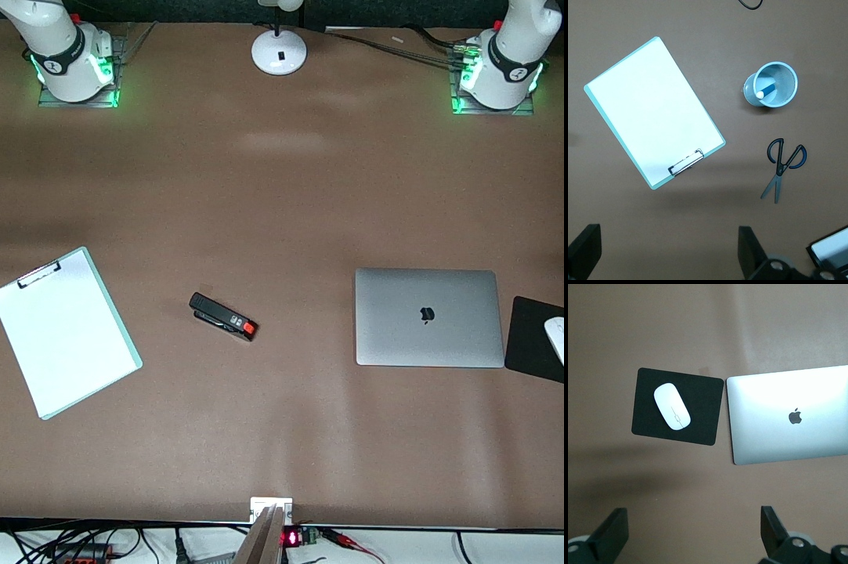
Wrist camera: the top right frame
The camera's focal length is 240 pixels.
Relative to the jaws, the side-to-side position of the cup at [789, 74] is 22.2 cm right.
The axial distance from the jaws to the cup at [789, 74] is 32.9 cm.
